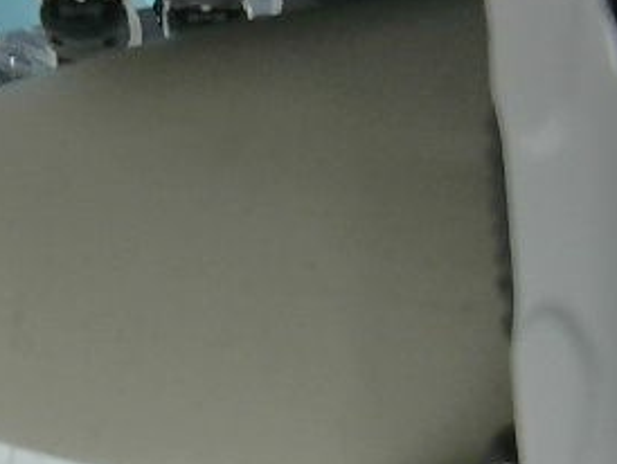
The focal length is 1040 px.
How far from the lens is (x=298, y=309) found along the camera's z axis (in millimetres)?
104

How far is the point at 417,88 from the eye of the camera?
0.102 metres

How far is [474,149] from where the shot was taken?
0.098m

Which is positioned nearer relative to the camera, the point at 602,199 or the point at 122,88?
the point at 602,199

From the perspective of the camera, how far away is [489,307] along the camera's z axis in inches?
3.79

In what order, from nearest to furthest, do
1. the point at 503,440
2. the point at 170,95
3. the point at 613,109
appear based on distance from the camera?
the point at 613,109
the point at 503,440
the point at 170,95

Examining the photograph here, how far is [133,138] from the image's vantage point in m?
0.117

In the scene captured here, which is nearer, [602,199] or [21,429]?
[602,199]

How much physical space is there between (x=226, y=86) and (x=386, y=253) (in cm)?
2.7

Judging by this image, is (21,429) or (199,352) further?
(21,429)

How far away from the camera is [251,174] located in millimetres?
107

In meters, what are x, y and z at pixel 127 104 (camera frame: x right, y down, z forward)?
(-0.021, -0.015, 0.120)

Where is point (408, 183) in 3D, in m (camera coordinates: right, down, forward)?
(0.009, -0.005, 0.100)

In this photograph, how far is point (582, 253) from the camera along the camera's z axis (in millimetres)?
78

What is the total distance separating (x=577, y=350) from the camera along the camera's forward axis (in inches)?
3.10

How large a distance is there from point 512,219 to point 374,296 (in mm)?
21

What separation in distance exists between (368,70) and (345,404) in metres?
0.033

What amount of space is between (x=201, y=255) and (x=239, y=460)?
2.3cm

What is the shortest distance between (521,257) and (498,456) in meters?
0.022

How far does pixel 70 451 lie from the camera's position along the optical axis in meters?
0.130

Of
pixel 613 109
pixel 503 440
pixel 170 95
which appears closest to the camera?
pixel 613 109

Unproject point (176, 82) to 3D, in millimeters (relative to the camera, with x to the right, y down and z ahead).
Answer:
(-15, -17, 118)

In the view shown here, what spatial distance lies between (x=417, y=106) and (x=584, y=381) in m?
0.034
